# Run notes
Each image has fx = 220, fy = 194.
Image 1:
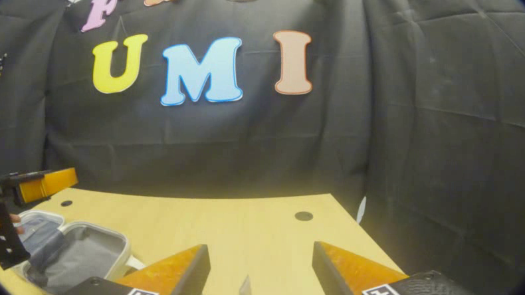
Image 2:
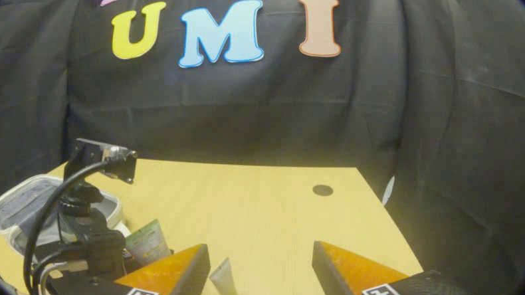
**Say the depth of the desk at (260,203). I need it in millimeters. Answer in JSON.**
{"result_mm": 471}

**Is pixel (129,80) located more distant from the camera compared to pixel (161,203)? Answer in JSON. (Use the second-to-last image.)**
{"result": true}

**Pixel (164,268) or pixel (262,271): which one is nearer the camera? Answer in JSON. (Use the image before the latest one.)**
{"result": "pixel (164,268)"}

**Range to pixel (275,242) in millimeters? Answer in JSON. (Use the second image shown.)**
{"result_mm": 355}

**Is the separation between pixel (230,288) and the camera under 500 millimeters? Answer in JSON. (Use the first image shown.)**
{"result": true}

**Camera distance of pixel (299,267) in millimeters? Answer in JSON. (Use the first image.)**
{"result_mm": 379}

